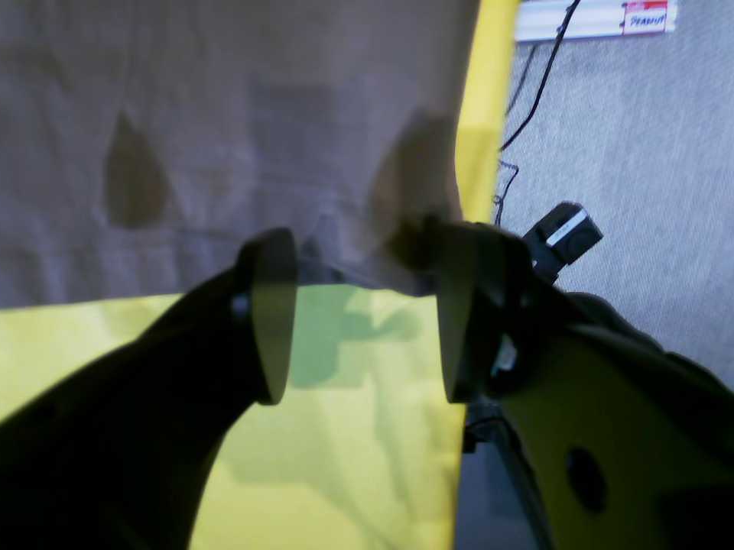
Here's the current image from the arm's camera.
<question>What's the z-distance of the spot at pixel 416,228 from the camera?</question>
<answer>5.9 in</answer>
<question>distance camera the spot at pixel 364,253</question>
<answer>5.8 in</answer>
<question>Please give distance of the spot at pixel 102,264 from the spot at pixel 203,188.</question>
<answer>2.0 in</answer>
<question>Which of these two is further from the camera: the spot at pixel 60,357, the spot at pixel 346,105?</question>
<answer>the spot at pixel 60,357</answer>
